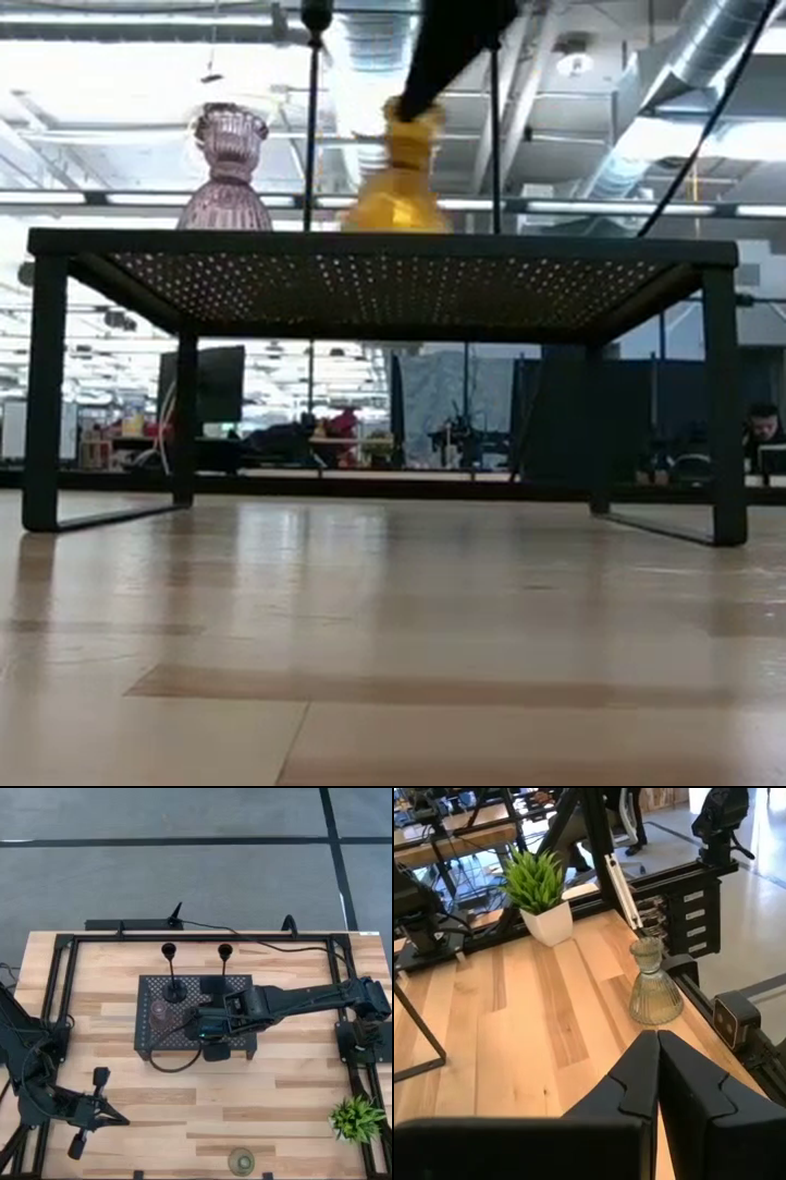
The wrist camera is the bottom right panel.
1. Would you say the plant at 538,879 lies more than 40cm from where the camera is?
yes
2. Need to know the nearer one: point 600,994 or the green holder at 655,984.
the green holder at 655,984
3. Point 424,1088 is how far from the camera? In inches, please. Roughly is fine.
around 19in
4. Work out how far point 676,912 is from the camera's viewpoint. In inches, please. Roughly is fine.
around 34in
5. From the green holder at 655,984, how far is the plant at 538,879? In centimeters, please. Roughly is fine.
around 32cm
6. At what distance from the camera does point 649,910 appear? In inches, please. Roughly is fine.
around 33in
